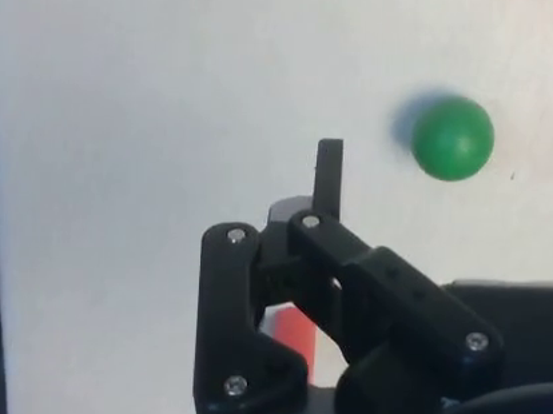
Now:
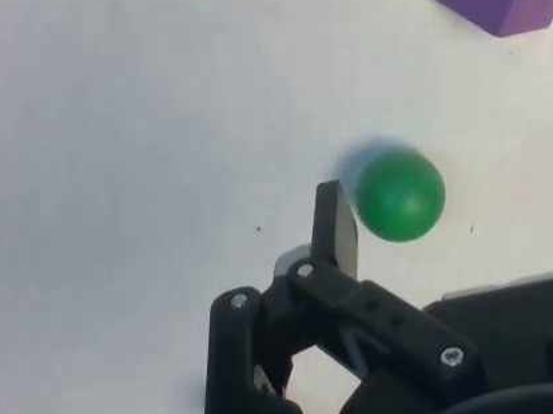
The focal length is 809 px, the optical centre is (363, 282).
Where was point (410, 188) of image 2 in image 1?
[462, 132]
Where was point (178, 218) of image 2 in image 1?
[243, 155]
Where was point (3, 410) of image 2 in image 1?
[59, 338]
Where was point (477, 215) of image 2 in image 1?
[518, 164]
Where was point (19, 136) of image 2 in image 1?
[105, 69]
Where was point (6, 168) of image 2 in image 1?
[89, 100]
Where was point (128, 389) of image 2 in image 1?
[179, 321]
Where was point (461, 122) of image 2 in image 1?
[511, 73]
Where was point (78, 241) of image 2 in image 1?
[148, 173]
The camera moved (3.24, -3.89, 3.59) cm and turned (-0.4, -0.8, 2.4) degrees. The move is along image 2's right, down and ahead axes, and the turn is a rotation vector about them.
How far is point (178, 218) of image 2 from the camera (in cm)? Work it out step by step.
Same point in image 1: (243, 155)
Lens distortion: small
With the camera's turn undone = (243, 155) rotated by (0.4, 0.8, -2.4) degrees = (249, 154)
Disparity in x = 249 − 178 = 71 px
Pixels from centre = 249 − 363 = -114 px
Depth = (focal length × move right − pixels from centre × move ahead) / disparity = (809 × 3.24 − (-114) × 3.59) / 71 = (2621.16 − (-409.26)) / 71 = 3030.42 / 71 = 42.7 cm
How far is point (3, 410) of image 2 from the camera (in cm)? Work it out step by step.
Same point in image 1: (59, 338)
Lens distortion: small
With the camera's turn undone = (59, 338) rotated by (0.4, 0.8, -2.4) degrees = (74, 344)
Disparity in x = 74 − 3 = 71 px
Pixels from centre = 74 − 363 = -289 px
Depth = (focal length × move right − pixels from centre × move ahead) / disparity = (809 × 3.24 − (-289) × 3.59) / 71 = (2621.16 − (-1037.51)) / 71 = 3658.67 / 71 = 51.5 cm
